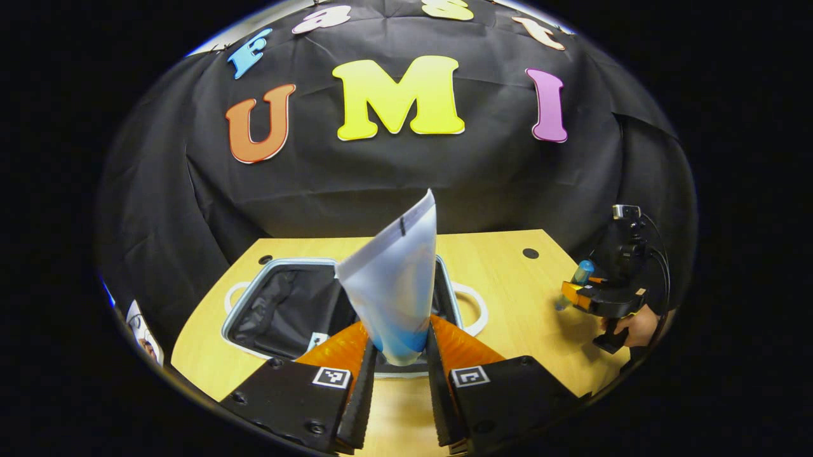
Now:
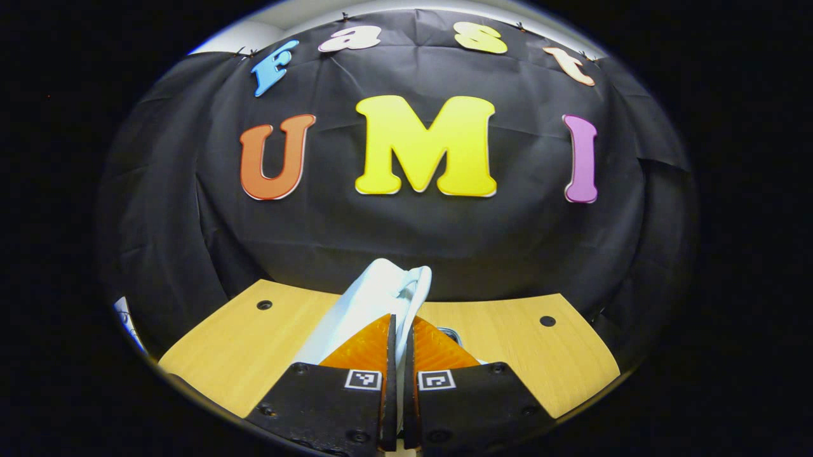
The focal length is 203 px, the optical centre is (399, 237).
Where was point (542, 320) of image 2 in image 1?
[525, 252]
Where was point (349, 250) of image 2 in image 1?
[338, 192]
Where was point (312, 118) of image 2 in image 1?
[293, 86]
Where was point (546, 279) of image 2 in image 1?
[525, 212]
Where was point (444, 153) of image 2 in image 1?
[414, 101]
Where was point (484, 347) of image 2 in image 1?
[471, 276]
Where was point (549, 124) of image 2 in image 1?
[514, 75]
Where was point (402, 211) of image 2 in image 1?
[381, 151]
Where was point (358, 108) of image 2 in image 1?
[334, 73]
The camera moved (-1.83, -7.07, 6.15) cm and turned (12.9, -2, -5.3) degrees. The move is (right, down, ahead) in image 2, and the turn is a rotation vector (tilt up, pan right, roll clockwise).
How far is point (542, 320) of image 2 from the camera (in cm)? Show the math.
Same point in image 1: (525, 252)
Lens distortion: too large to triangulate
Depth by eye: about 43.2 cm
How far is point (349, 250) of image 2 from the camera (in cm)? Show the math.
Same point in image 1: (338, 192)
Lens distortion: too large to triangulate
Depth by eye: about 53.1 cm
